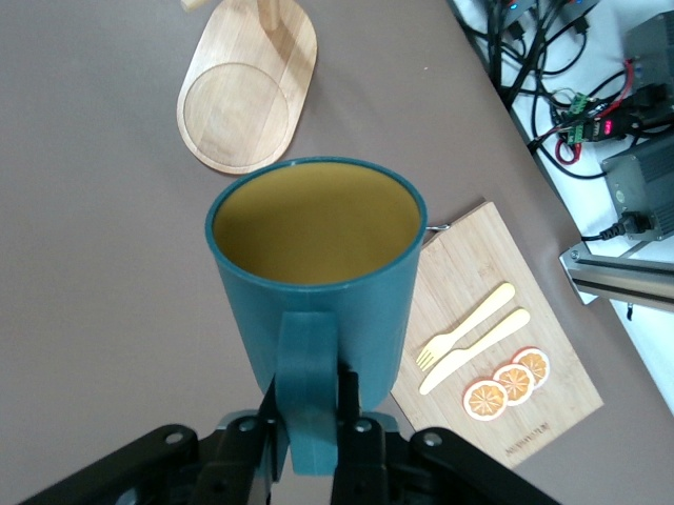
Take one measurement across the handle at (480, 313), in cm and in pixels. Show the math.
Physical size: about 9.8 cm
Edge pixels: (455, 336), (512, 286)
Size in pixels = sqrt((512 - 455)^2 + (336 - 286)^2) = 76 px
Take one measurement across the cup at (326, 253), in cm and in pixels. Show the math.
Physical size: about 11.1 cm
Edge pixels: (293, 159), (379, 402)
Size in pixels = sqrt((379 - 293)^2 + (402 - 159)^2) = 258 px
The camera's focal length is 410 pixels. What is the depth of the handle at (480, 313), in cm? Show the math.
Distance from the camera = focal length * physical size / size in pixels = 410 * 9.8 / 76 = 52.9 cm
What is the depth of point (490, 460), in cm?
10.1
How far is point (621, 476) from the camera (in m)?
0.591
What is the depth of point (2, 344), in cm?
47.3
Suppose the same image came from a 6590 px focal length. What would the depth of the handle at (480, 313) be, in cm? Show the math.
Distance from the camera = focal length * physical size / size in pixels = 6590 * 9.8 / 76 = 849.8 cm
